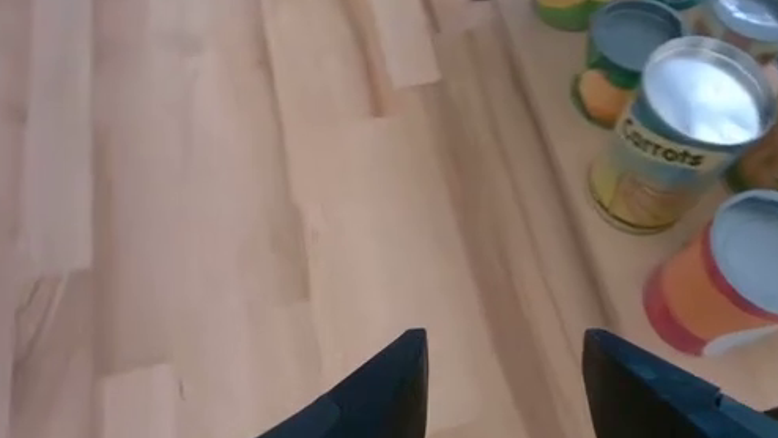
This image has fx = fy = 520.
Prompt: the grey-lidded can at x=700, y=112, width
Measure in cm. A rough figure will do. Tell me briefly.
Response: 6 cm, roughly.

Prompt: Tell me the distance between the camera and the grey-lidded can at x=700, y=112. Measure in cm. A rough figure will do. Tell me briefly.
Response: Looks like 26 cm.

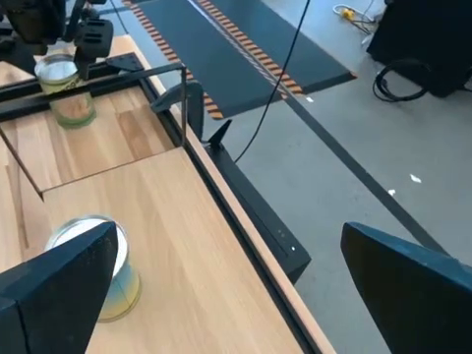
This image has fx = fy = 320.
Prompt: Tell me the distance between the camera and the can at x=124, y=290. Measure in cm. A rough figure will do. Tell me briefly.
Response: Looks like 29 cm.

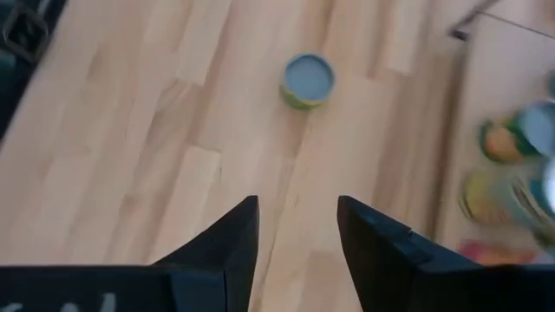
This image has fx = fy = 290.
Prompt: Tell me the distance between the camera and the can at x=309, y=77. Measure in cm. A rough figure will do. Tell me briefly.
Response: Looks like 36 cm.

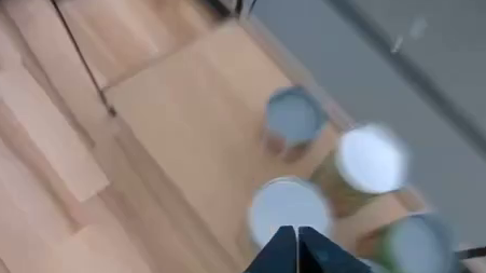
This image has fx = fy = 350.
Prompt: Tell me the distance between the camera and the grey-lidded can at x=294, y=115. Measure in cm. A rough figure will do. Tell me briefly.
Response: Looks like 36 cm.

